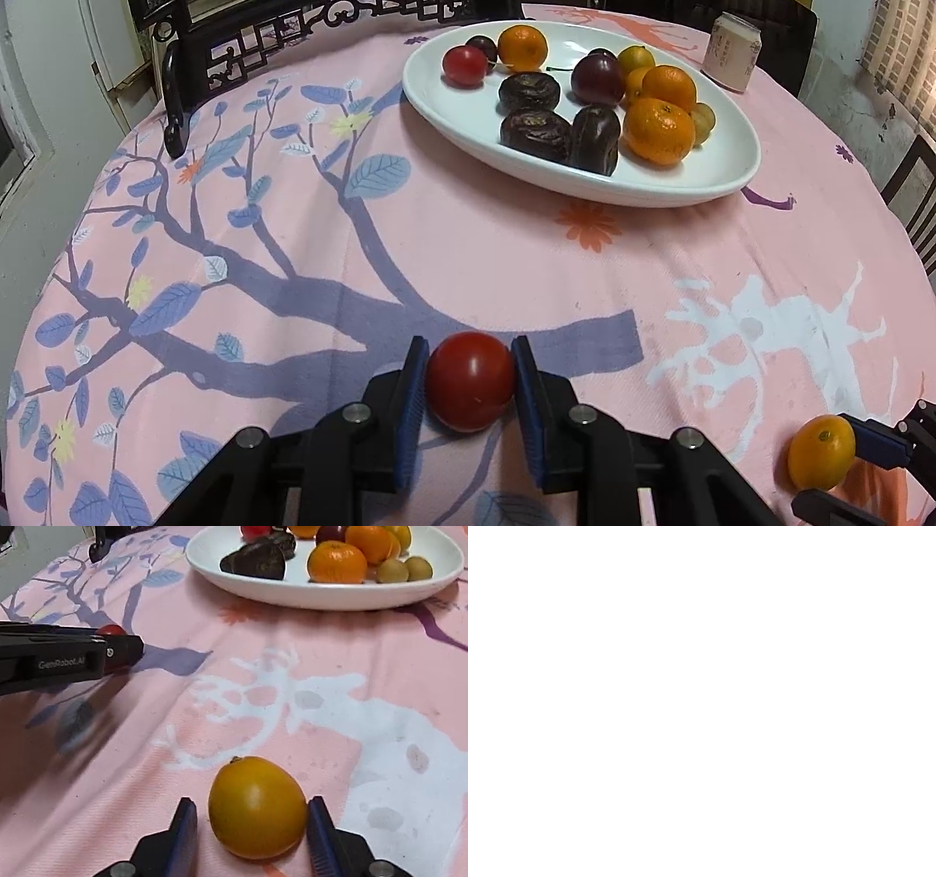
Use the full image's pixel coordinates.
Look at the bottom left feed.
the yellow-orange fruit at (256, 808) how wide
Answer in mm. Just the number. 36
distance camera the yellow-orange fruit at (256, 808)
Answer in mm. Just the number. 111
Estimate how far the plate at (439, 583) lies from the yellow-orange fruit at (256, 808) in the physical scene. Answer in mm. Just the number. 197
